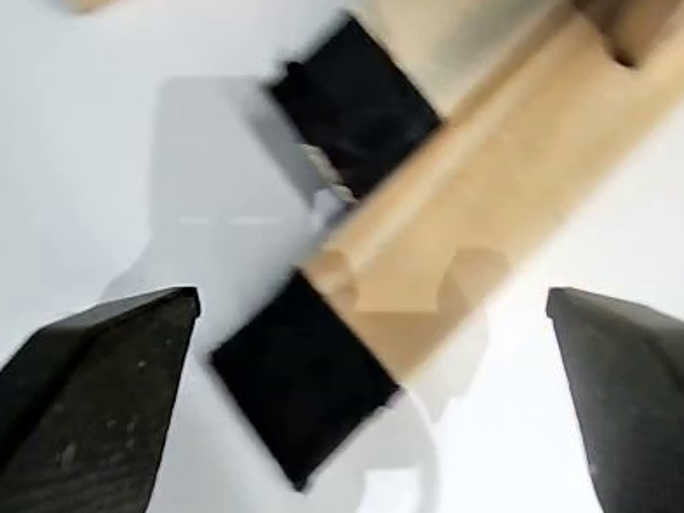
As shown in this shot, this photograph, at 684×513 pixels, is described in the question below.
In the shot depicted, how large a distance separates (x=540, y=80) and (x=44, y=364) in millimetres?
112

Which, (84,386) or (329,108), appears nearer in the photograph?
(84,386)

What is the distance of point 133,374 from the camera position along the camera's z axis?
0.081 m

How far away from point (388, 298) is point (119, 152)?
7.6 cm

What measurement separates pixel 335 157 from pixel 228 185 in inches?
1.22

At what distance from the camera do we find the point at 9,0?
14.5cm

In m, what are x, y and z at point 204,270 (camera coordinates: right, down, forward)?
(-0.033, 0.003, 0.132)

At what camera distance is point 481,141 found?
120 mm

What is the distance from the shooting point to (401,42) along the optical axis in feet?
0.397

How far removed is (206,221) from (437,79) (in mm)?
65

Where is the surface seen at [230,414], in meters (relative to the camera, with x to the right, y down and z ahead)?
(-0.026, 0.037, 0.126)

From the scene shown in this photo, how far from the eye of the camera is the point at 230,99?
0.139 m

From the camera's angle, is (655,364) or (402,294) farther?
(402,294)

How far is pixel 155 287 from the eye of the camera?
132 millimetres

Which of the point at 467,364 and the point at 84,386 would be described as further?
the point at 467,364

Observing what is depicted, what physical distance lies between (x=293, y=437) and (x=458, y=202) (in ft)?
0.215

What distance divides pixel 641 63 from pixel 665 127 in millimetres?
23

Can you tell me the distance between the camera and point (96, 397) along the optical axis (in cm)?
7.2

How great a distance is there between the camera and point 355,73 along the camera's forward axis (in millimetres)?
121

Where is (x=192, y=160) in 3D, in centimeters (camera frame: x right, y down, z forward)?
(-3.7, -2.4, 13.6)

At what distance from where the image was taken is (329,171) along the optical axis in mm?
121
